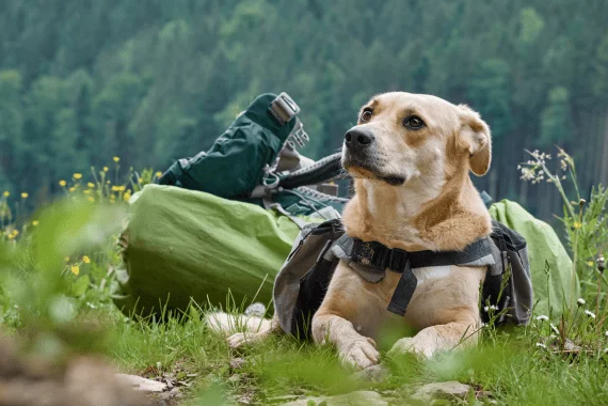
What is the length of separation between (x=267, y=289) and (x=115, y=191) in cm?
401

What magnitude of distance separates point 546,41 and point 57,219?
190 feet

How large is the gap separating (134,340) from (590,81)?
168 ft

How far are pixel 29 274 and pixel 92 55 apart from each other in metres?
71.2

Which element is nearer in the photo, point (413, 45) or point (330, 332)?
point (330, 332)

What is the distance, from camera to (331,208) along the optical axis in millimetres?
4573

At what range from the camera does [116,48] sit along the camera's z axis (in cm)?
6850

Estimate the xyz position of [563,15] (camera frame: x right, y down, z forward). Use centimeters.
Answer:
(1791, -1291, 5586)

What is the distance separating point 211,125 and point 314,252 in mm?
58289

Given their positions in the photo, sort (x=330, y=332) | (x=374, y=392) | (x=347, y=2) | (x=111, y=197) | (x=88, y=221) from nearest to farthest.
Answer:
1. (x=88, y=221)
2. (x=374, y=392)
3. (x=330, y=332)
4. (x=111, y=197)
5. (x=347, y=2)

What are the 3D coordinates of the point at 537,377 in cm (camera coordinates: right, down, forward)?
(70, 52, 244)

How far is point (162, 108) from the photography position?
63.6 metres

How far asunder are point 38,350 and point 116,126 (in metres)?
64.3

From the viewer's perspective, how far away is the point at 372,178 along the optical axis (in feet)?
10.5

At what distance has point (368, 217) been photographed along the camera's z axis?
10.8 ft

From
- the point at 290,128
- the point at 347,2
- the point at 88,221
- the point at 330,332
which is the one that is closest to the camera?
the point at 88,221

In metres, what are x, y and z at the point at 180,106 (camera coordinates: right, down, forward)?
(-9.52, -7.46, 62.86)

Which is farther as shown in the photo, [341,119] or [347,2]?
[347,2]

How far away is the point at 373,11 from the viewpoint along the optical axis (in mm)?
62741

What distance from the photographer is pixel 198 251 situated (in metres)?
4.14

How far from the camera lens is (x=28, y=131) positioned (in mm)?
61980

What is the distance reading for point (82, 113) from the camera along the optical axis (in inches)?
2555

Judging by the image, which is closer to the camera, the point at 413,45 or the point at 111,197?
the point at 111,197
